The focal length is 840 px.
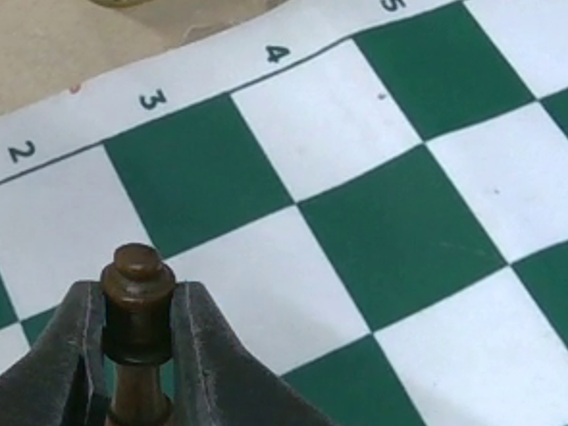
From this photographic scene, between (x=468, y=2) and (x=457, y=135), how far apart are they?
45mm

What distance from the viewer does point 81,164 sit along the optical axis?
21.1cm

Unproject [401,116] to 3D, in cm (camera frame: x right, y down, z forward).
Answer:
(3.0, -2.5, 22.7)

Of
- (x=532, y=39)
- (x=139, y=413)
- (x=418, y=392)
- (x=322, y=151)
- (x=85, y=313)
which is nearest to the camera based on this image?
(x=85, y=313)

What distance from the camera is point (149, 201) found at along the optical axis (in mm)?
209

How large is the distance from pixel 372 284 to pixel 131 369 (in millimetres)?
80

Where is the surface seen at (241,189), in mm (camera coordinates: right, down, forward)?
(-11, -6, 214)

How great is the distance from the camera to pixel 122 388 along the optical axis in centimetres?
14.6

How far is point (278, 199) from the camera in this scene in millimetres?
214

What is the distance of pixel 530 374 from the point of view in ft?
0.664

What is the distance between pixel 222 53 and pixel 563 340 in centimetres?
11.2

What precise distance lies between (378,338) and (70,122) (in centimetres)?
9.5

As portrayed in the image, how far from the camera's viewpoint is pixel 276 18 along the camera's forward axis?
0.778 ft

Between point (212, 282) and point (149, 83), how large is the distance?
0.059m

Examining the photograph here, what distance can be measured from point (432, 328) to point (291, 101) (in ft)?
0.227

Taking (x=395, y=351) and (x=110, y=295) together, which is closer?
(x=110, y=295)

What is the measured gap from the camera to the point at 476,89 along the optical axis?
0.234m

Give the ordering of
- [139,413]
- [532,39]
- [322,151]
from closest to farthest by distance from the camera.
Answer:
1. [139,413]
2. [322,151]
3. [532,39]

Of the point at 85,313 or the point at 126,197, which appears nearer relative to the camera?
the point at 85,313

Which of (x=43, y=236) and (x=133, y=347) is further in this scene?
(x=43, y=236)

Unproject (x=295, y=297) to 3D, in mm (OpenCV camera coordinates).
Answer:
(2, 20, 203)

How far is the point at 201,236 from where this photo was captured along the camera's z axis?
20.7 centimetres

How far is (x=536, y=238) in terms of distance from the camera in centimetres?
21.8
